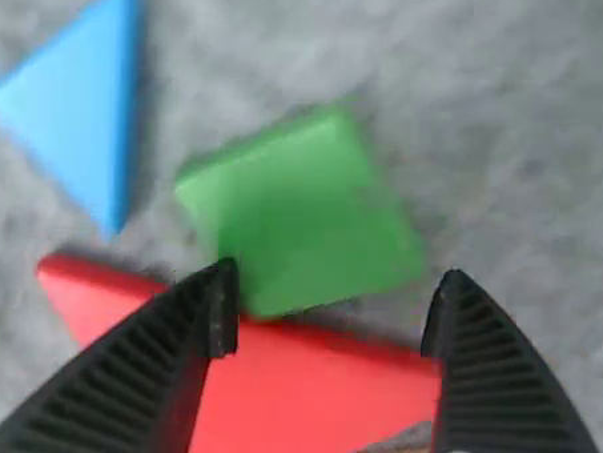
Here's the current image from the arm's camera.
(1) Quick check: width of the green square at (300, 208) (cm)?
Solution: approx. 3.1 centimetres
